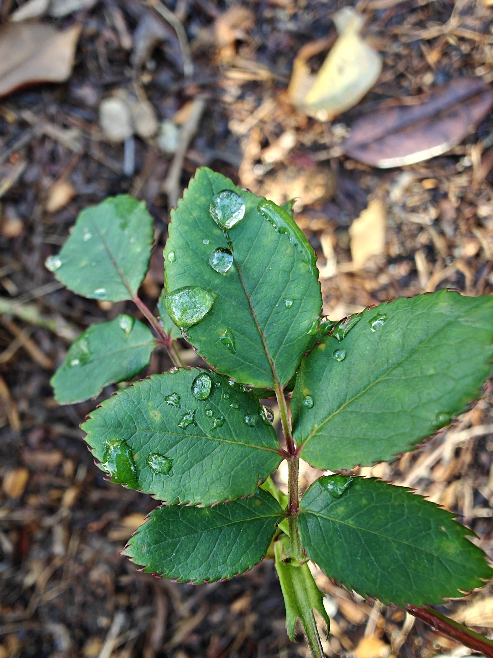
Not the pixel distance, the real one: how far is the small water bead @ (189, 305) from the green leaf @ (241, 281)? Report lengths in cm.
1.1 cm
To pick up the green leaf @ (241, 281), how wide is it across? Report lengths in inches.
1.1 in
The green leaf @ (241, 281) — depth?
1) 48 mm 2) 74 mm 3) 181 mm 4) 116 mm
4)
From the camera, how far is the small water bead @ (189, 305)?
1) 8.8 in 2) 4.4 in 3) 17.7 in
2)
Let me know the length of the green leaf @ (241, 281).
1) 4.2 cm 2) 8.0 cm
1)
